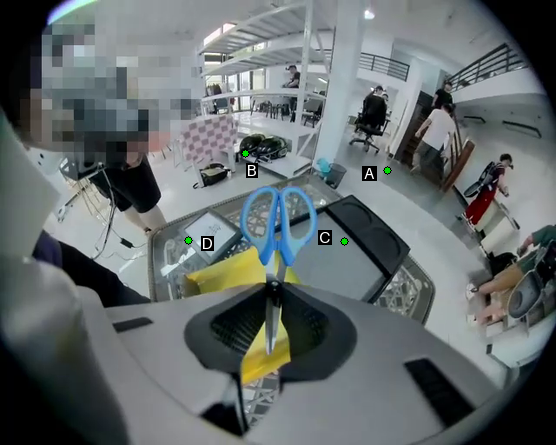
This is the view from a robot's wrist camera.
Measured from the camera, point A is 1.597 meters away.
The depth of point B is 1.717 meters.
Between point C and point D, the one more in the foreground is point C.
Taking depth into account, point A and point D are 2.472 meters apart.
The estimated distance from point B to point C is 1.865 meters.
